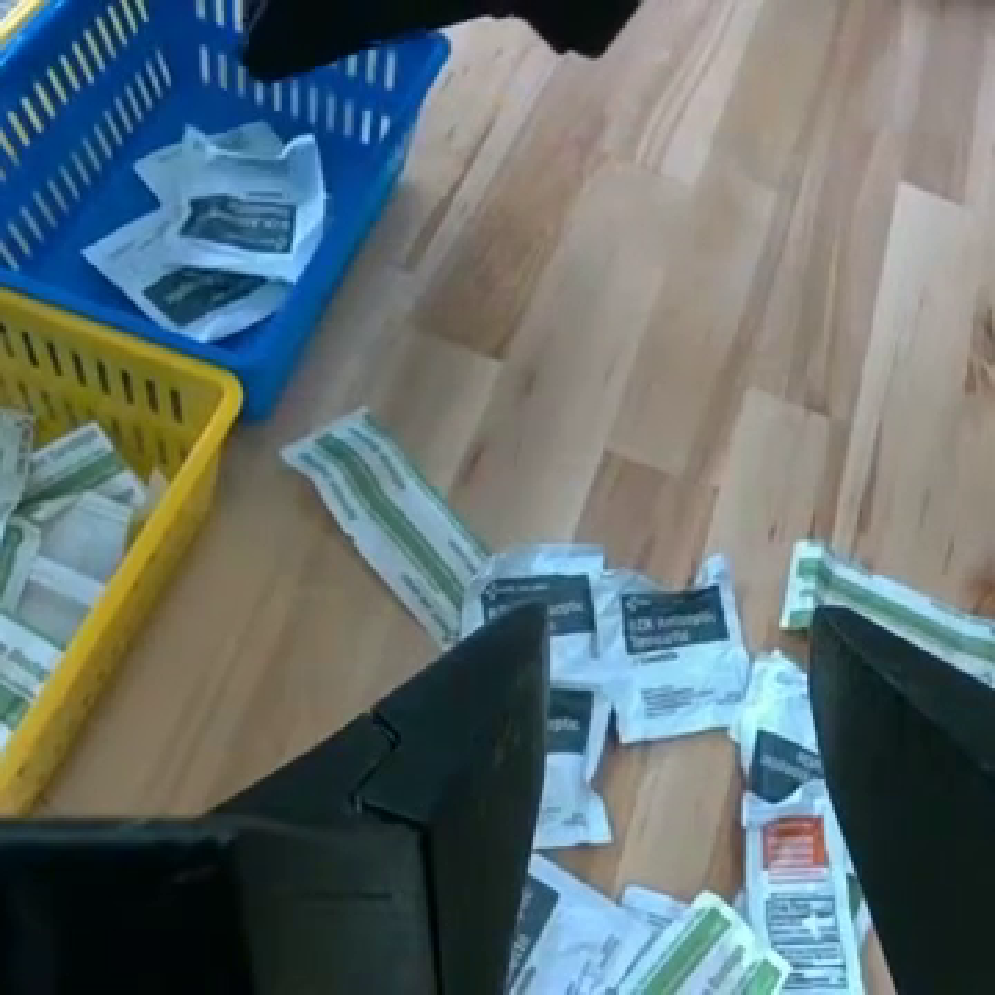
- is the green-and-white strip packet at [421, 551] more than 2.6 in across
- no
- To reach the blue bin at [9, 183], does the green-and-white strip packet need to go left or right, judging by the image?
- left
- Toward the blue bin at [9, 183] in the image: is the green-and-white strip packet moved up or down?
- up
